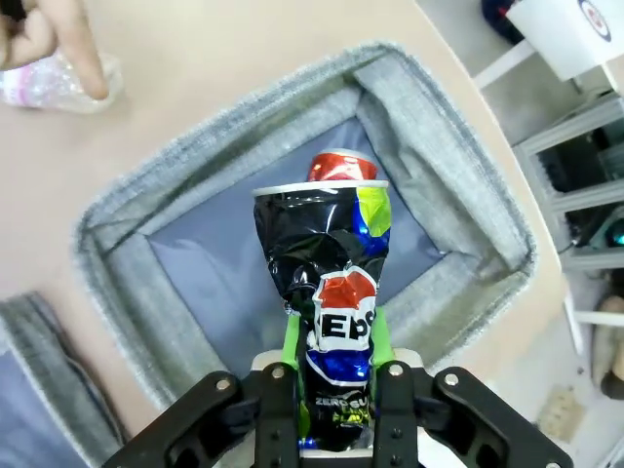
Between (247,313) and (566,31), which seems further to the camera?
(566,31)

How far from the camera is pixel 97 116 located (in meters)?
0.267

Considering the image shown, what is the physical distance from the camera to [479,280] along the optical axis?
0.946ft

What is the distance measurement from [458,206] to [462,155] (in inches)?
1.85

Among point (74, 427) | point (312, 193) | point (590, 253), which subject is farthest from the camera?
point (590, 253)

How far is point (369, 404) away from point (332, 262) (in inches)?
2.04

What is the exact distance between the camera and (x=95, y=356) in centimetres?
25.2

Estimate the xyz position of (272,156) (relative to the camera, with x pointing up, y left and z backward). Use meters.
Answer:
(0.067, 0.036, -0.285)

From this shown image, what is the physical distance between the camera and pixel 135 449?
0.075m

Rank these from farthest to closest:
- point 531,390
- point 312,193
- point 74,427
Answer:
1. point 531,390
2. point 74,427
3. point 312,193

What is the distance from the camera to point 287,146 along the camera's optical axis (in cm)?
28.7

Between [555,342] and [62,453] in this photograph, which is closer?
[62,453]

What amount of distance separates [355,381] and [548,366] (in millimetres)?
1766

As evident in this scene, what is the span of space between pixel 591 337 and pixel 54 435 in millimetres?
2159

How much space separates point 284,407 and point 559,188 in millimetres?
1568

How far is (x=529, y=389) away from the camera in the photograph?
4.382ft

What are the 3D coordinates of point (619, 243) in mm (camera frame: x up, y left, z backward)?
(-23, -1493, -1279)

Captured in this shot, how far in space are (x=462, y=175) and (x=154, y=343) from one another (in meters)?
0.270

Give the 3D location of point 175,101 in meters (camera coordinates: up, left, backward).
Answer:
(0.122, 0.125, -0.283)

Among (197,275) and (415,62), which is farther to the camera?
(197,275)

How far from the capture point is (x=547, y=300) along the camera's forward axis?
0.350 m

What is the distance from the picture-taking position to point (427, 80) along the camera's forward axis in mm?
242

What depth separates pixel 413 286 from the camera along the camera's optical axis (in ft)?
0.996
